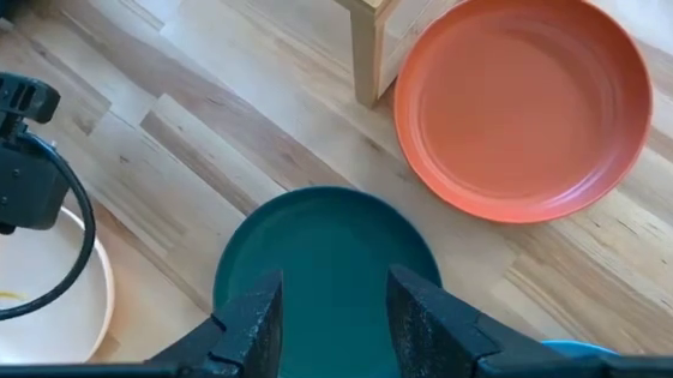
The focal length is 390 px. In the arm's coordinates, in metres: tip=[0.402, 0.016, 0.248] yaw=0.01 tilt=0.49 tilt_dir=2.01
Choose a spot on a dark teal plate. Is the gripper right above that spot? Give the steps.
Dark teal plate: pixel (325, 233)
Going straight down, the gripper lands at: (369, 259)
Gap right in the image ≈ -0.040 m
Gap up in the image ≈ 0.023 m
Image right, in the arm's axes = (cos(yaw), sin(yaw)) = (cos(0.01), sin(0.01)) = (1.000, 0.010)
Image up, in the arm's axes = (-sin(yaw), cos(yaw)) = (-0.010, 1.000)
Move = gap right · image right + gap up · image up = -0.040 · (1.000, 0.010) + 0.023 · (-0.010, 1.000) = (-0.040, 0.023) m
New position = tip + move = (0.402, 0.016) + (-0.040, 0.023) = (0.362, 0.039) m
Distance to move = √((-0.040)² + 0.023²) = 0.046 m
Lined up (within 0.02 m)? 0.046 ≥ 0.02, so no
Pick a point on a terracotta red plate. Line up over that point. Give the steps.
Terracotta red plate: pixel (523, 100)
Going straight down, the gripper lands at: (369, 259)
Gap right in the image ≈ 0.133 m
Gap up in the image ≈ 0.140 m
Image right, in the arm's axes = (cos(yaw), sin(yaw)) = (cos(0.01), sin(0.01)) = (1.000, 0.010)
Image up, in the arm's axes = (-sin(yaw), cos(yaw)) = (-0.010, 1.000)
Move = gap right · image right + gap up · image up = 0.133 · (1.000, 0.010) + 0.140 · (-0.010, 1.000) = (0.132, 0.141) m
New position = tip + move = (0.402, 0.016) + (0.132, 0.141) = (0.534, 0.157) m
Distance to move = √(0.132² + 0.141²) = 0.193 m
Already lined up (within 0.02 m)? 0.193 ≥ 0.02, so no
